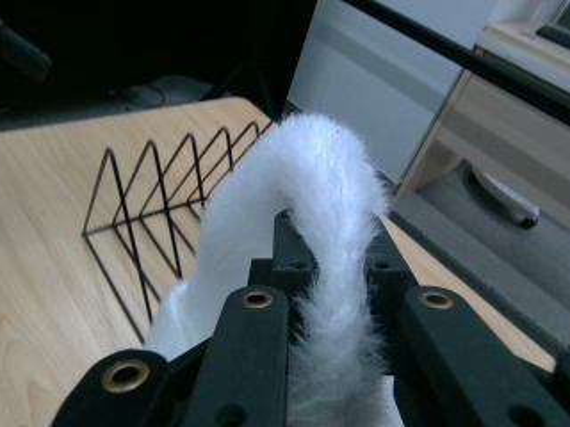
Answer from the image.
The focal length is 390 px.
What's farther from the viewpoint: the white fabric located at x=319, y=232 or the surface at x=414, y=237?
Looks like the surface at x=414, y=237.
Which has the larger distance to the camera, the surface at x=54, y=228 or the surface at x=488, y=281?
Farther: the surface at x=488, y=281
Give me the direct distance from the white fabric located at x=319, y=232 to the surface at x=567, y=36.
My estimate is 161.2 centimetres.
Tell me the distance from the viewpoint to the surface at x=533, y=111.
Depth: 120.5 centimetres.
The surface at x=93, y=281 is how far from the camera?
About 39.1 centimetres from the camera.
